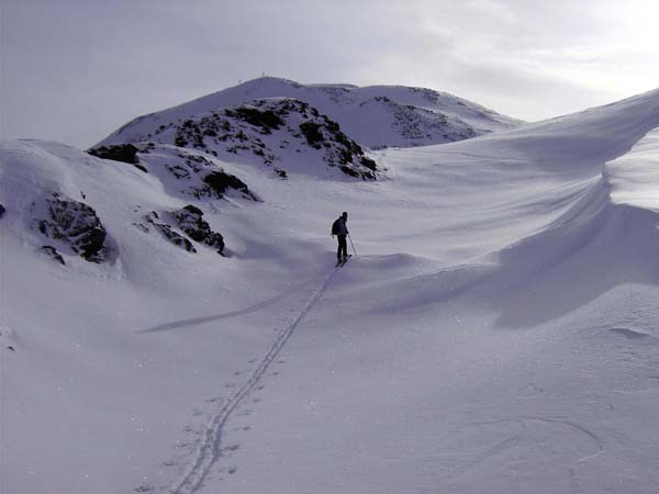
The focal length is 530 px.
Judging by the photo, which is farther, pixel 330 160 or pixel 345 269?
pixel 330 160

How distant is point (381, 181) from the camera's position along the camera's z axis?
31.8 m

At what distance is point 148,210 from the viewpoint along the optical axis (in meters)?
17.0

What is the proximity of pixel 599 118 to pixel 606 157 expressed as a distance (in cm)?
1360

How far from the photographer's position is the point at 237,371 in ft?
31.4

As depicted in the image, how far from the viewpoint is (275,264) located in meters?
17.3

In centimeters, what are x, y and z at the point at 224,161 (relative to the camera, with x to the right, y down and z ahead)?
(-545, -443, 2733)

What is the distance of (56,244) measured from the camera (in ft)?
41.3

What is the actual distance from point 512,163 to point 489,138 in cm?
991

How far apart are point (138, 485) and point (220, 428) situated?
1442 millimetres

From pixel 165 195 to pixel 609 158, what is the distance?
29.6 meters

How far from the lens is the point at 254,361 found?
10008 mm

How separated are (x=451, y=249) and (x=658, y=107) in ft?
123

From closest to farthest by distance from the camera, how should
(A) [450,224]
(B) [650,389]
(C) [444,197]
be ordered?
(B) [650,389] → (A) [450,224] → (C) [444,197]

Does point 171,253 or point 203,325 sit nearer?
point 203,325

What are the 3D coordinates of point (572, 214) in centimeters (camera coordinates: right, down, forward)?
(667, -89, 1441)

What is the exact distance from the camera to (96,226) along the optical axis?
13703 millimetres

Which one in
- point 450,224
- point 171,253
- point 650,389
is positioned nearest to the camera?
point 650,389

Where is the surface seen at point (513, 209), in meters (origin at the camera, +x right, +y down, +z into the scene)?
(8.16, -1.68, 23.30)

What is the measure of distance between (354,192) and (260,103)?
12088 mm

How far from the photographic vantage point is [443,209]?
2695 centimetres

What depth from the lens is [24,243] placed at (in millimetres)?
11883

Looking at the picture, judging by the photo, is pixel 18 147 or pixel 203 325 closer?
pixel 203 325
